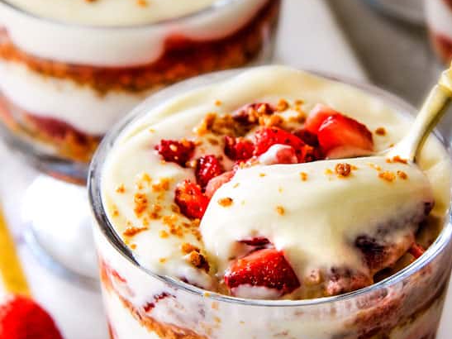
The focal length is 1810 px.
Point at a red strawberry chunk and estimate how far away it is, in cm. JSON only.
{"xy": [263, 271], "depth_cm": 43.8}
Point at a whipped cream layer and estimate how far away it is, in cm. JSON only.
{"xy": [273, 188], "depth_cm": 45.2}
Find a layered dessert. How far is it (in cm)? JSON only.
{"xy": [272, 255], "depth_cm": 44.0}
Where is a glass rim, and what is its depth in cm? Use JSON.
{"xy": [266, 302], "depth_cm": 43.1}
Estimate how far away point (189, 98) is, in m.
0.50
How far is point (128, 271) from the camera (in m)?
0.45
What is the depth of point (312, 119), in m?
0.48
